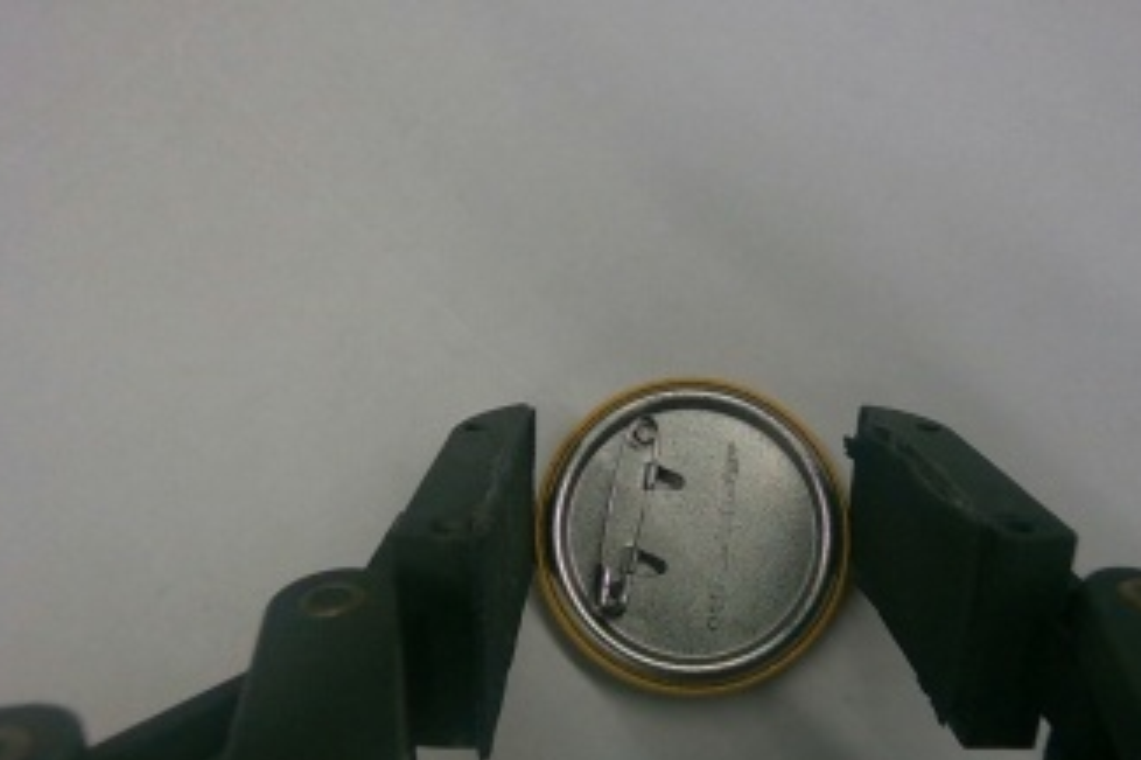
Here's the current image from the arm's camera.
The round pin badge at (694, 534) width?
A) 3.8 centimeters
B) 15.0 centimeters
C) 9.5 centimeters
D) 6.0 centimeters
A) 3.8 centimeters
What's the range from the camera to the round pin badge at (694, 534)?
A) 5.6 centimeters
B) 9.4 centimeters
B) 9.4 centimeters
